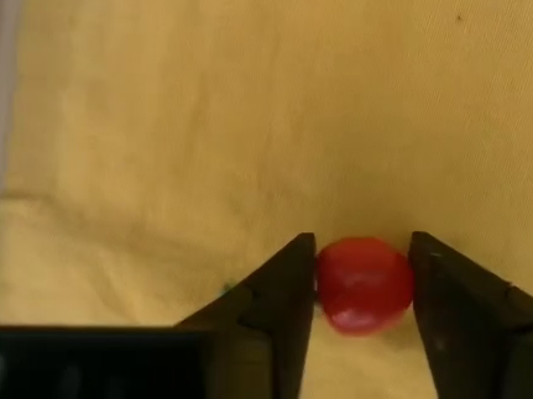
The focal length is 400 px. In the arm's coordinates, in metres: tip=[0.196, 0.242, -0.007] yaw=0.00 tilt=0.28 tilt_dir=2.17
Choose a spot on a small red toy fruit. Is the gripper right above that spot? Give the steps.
Small red toy fruit: pixel (362, 284)
Where the gripper would land: (364, 251)
Offset right in the image ≈ 0.000 m
Offset up in the image ≈ -0.004 m
Image right, in the arm's axes = (cos(yaw), sin(yaw)) = (cos(0.00), sin(0.00)) = (1.000, 0.000)
Image up, in the arm's axes = (-sin(yaw), cos(yaw)) = (0.000, 1.000)
Move = offset right × image right + offset up × image up = 0.000 × (1.000, 0.000) + (-0.004) × (0.000, 1.000) = (0.000, -0.004) m
Goal = tip + move = (0.196, 0.242) + (0.000, -0.004) = (0.196, 0.238) m
Length of the move = √(0.000² + (-0.004)²) = 0.004 m
Lined up (within 0.02 m)? 0.004 < 0.02, so yes
